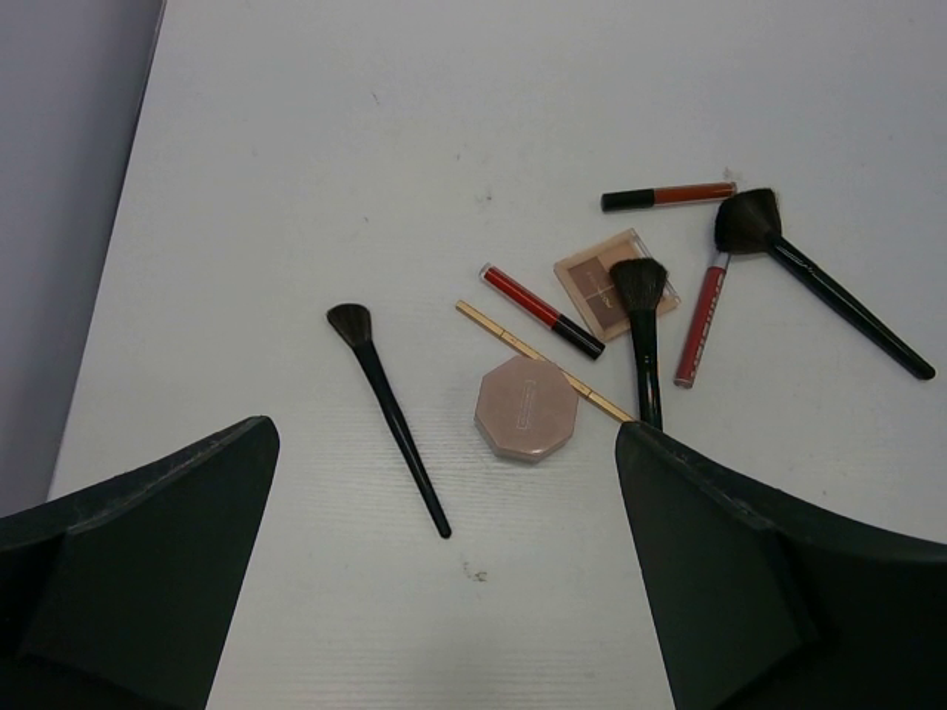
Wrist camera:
Q1. For a 5.1 centimetres opening, is the pink octagonal compact narrow enough?
A1. nope

Q2. The pink octagonal compact or the white table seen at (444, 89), farther from camera?
A2. the white table

